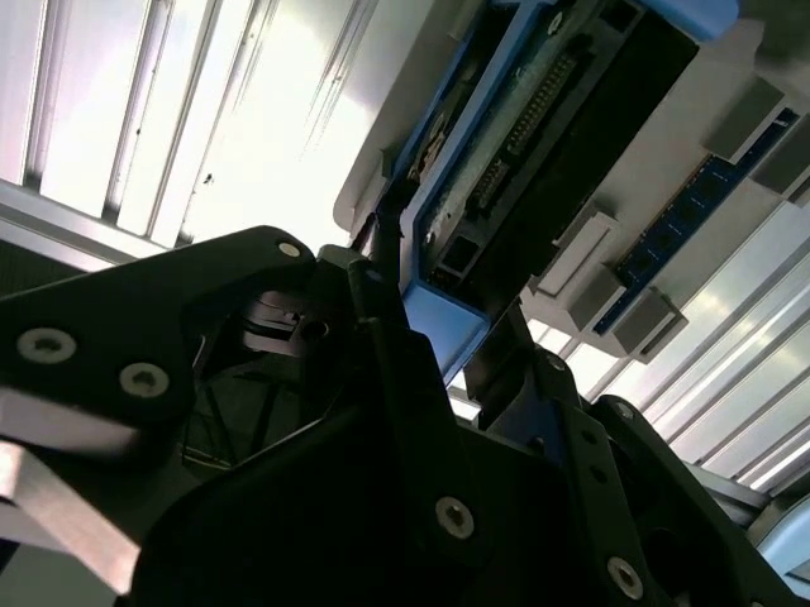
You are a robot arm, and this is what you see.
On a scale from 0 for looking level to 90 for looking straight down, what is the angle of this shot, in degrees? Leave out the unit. 59
